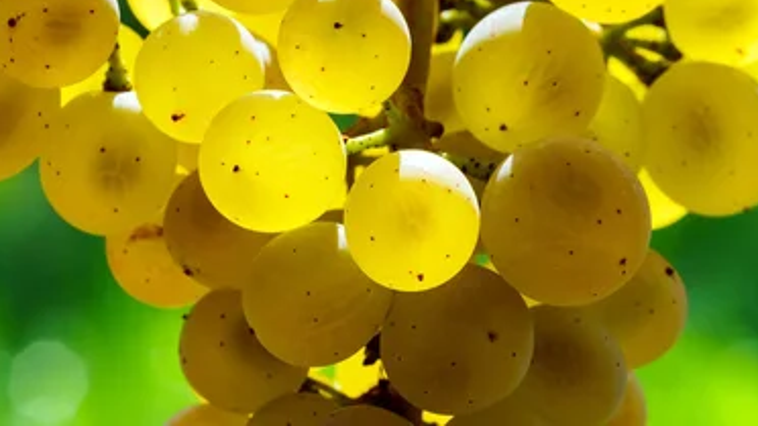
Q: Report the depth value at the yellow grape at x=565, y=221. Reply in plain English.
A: Looking through the camera, the yellow grape at x=565, y=221 is about 21.7 cm away.
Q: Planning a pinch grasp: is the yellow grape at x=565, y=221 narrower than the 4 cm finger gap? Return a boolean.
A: True
